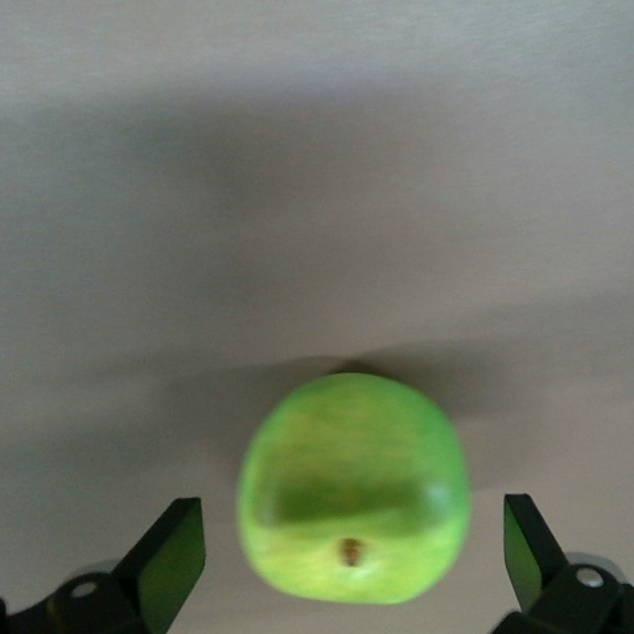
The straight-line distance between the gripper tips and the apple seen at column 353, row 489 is 0.011 m.
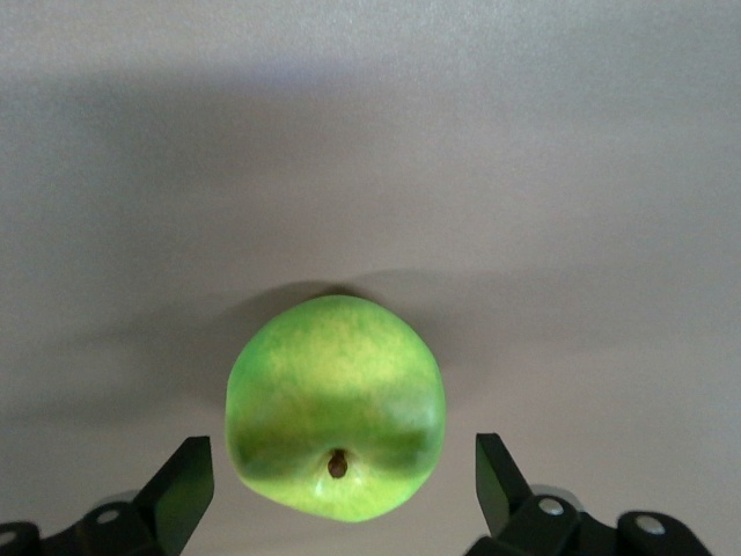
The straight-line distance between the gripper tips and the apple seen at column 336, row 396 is 0.032 m.
